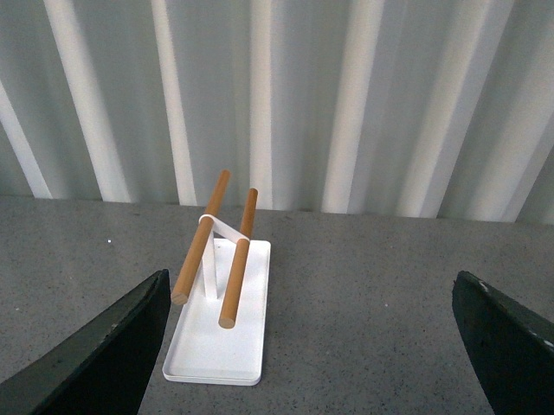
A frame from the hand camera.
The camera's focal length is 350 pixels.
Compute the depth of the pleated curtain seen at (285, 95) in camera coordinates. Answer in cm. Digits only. 56.7
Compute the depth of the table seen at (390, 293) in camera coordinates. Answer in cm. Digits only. 50.3
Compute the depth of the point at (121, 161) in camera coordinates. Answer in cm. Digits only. 64.3
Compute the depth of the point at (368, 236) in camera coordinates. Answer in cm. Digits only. 62.7
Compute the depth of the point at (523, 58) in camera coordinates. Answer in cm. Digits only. 54.5
